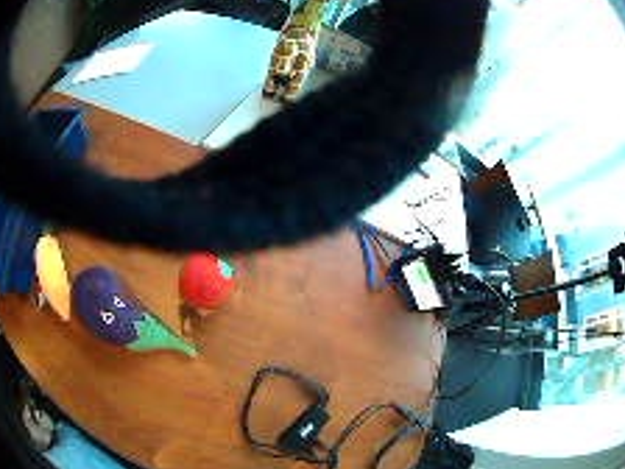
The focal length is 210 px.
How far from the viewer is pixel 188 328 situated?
0.953ft

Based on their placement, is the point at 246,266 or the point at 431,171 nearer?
the point at 246,266

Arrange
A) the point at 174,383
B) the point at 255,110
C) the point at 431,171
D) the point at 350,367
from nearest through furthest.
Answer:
1. the point at 174,383
2. the point at 350,367
3. the point at 255,110
4. the point at 431,171

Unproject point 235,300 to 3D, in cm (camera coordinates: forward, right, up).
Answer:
(33.3, -12.9, -10.9)

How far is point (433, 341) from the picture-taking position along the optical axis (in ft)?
1.394

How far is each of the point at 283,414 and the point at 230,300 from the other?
21.7 cm

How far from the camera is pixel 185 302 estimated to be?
0.301 metres

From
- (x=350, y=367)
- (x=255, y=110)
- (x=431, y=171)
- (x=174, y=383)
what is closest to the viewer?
(x=174, y=383)

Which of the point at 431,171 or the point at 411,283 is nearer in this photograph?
the point at 411,283

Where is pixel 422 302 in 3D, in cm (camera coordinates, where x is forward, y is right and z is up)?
(40.6, 23.7, -14.9)

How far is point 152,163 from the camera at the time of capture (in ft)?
1.157

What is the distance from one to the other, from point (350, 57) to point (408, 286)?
700 mm

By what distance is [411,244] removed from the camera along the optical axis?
1.608 feet

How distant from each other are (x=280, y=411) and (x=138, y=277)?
0.325 metres

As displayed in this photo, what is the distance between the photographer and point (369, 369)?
0.357 m

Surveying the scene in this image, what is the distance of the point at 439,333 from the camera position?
1.440 ft

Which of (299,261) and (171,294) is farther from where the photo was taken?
(299,261)

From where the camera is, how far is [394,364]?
37.7 centimetres

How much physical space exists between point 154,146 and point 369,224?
51.1 cm

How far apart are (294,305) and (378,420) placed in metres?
0.297

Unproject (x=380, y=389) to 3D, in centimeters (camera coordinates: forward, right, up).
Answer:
(34.7, 13.3, -31.3)

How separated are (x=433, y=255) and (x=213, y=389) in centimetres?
46.0

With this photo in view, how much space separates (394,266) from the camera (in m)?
0.460
